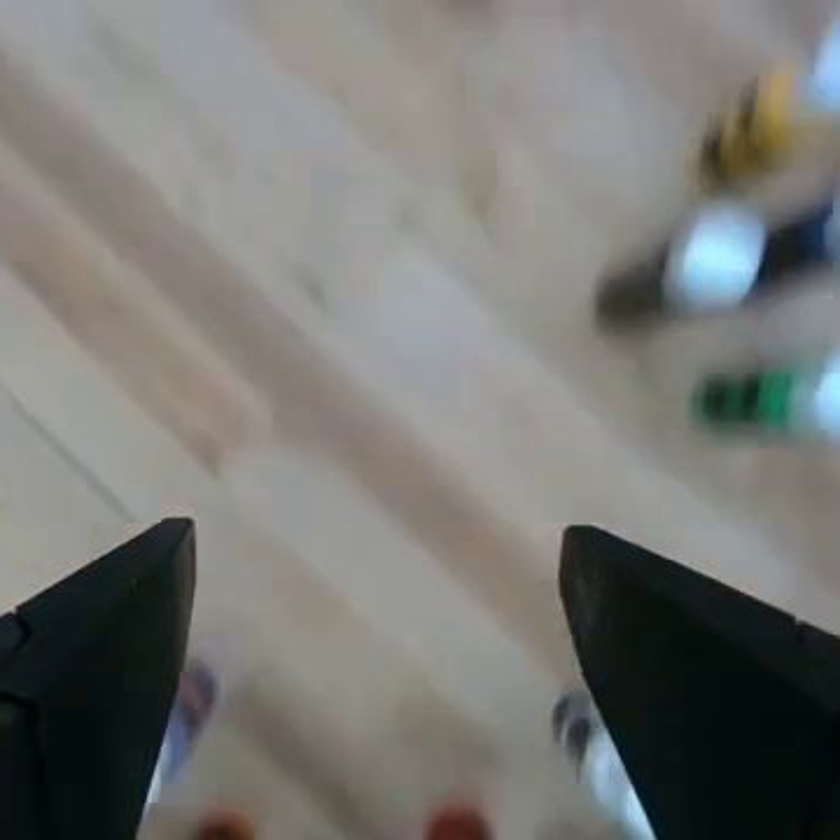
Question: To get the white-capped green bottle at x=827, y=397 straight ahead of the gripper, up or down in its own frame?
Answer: down

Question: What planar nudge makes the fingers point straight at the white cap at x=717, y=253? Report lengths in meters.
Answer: right: 0.137 m; up: 0.018 m

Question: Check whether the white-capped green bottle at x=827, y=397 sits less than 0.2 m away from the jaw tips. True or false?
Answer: false

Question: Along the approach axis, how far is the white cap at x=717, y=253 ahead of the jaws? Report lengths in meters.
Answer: approx. 0.184 m

